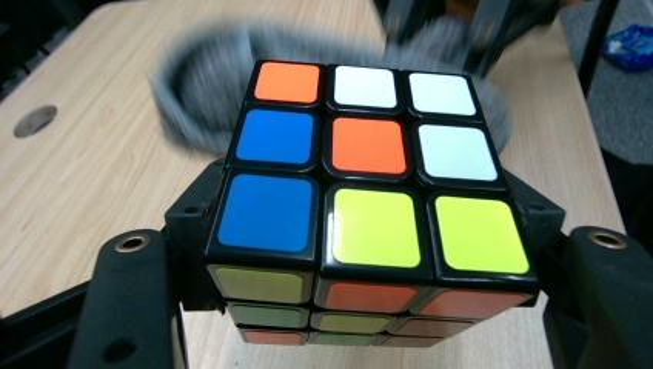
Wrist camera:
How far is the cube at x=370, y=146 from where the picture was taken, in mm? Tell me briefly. Around 76 millimetres.
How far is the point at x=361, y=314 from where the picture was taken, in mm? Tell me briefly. Around 77 millimetres.
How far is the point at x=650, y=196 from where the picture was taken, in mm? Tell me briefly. Around 250 millimetres.
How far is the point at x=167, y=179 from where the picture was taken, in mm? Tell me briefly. Around 271 millimetres.
